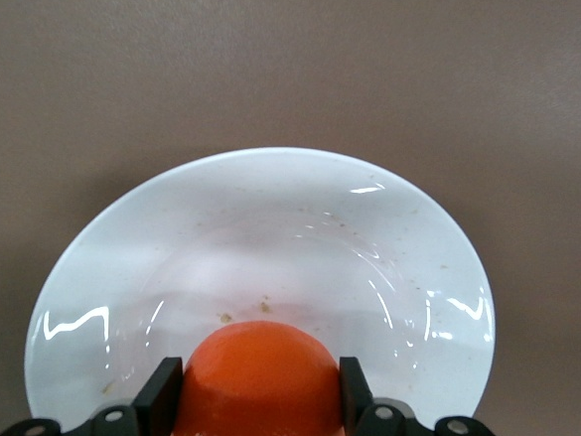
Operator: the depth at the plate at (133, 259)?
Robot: 0.178 m
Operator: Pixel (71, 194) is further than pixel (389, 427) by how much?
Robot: 0.076 m
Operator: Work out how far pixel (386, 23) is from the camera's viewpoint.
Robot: 0.180 m
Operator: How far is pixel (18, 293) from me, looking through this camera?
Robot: 0.189 m
